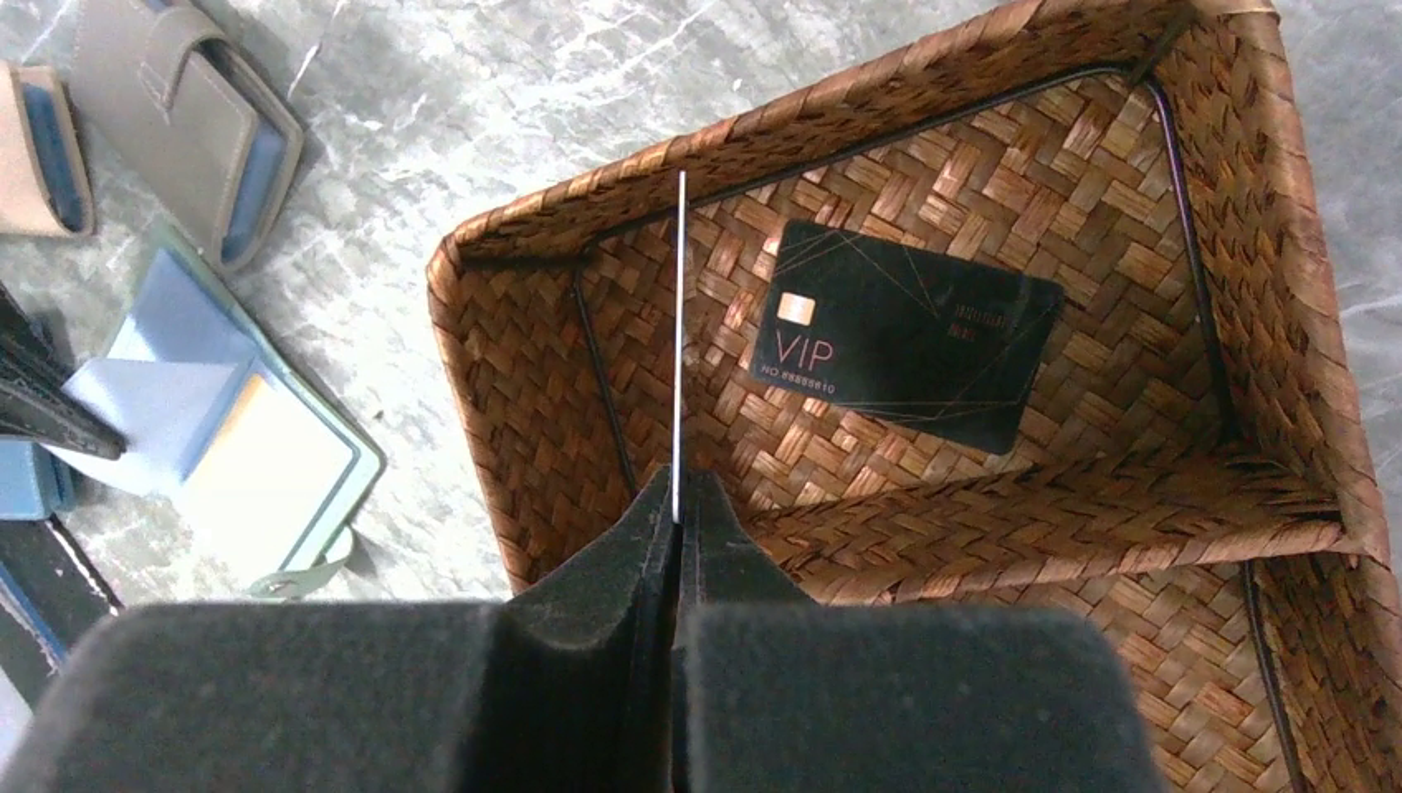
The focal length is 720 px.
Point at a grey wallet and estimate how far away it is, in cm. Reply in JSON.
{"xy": [190, 118], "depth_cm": 28.1}
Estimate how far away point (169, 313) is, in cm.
33.8
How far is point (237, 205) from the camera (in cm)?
29.0
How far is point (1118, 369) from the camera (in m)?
0.205
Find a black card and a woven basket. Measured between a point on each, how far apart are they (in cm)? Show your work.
Black card: pixel (906, 339), depth: about 22.4 cm
Woven basket: pixel (513, 413), depth: about 21.2 cm
Difference in the image plane: about 12.2 cm
Depth difference = 22.4 - 21.2 = 1.2 cm
Distance = sqrt(difference in the image plane^2 + depth difference^2) = sqrt(12.2^2 + 1.2^2) = 12.3 cm
